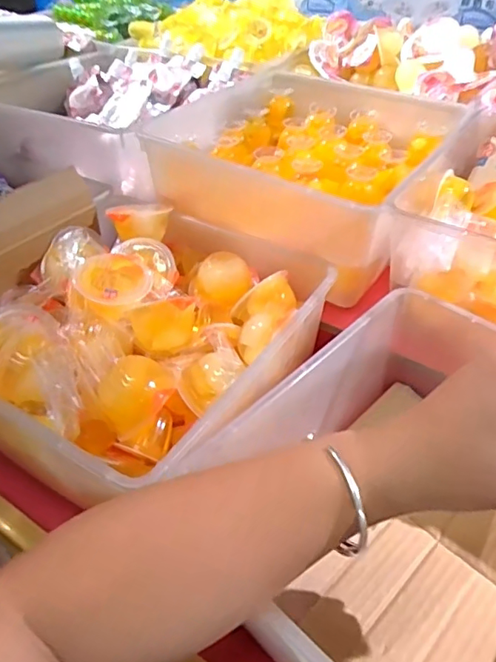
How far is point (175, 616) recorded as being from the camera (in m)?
0.242

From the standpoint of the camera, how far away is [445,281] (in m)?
0.462

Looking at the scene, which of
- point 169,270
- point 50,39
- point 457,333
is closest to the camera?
point 457,333

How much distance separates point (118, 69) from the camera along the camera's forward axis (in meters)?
0.791

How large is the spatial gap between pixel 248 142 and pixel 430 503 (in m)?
0.535

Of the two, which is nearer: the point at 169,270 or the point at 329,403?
the point at 329,403

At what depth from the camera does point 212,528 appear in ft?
0.825

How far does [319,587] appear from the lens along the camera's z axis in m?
0.387

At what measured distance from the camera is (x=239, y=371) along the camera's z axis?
0.401m

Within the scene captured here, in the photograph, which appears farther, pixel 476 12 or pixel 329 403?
pixel 476 12

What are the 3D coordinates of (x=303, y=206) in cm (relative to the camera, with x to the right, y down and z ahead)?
(5.1, -11.2, 47.5)

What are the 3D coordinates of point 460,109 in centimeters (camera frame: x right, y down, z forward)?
(25.1, -26.0, 61.8)

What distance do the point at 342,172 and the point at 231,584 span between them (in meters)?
0.441

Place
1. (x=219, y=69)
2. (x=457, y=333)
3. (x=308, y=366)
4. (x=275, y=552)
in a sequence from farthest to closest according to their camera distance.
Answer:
(x=219, y=69) > (x=457, y=333) > (x=308, y=366) > (x=275, y=552)

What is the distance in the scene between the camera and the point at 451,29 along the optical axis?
0.798m

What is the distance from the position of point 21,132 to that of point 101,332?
12.78 inches

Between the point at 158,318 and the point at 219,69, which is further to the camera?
the point at 219,69

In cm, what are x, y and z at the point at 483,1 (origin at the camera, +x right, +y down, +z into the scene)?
(35.6, -49.9, 79.4)

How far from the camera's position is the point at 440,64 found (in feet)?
2.413

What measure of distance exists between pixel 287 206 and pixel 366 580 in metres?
0.325

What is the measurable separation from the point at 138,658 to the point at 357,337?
283 mm

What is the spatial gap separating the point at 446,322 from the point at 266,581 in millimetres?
288

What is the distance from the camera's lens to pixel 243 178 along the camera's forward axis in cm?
51.2
